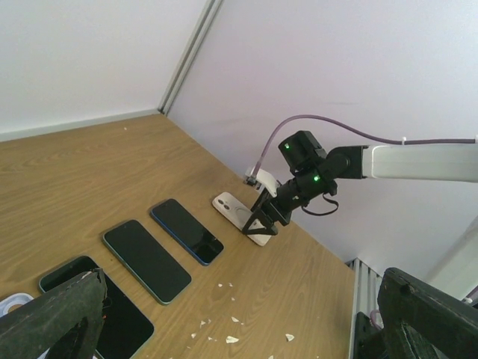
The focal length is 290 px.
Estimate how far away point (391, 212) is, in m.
0.76
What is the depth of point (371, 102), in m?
0.69
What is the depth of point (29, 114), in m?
0.53
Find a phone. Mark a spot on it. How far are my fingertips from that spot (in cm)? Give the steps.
Where the fingertips would meet: pixel (240, 287), depth ≈ 9.5 cm
Phone: pixel (172, 216), depth ≈ 55.5 cm
Forward = object depth − fingertip depth = 55.5 − 9.5 = 46.0 cm
Right of the fingertips ≈ -12.5 cm
Down from the fingertips ≈ 3.0 cm
Straight-line distance = √(forward² + right² + down²) = √(46.0² + (-12.5)² + 3.0²) = 47.8 cm
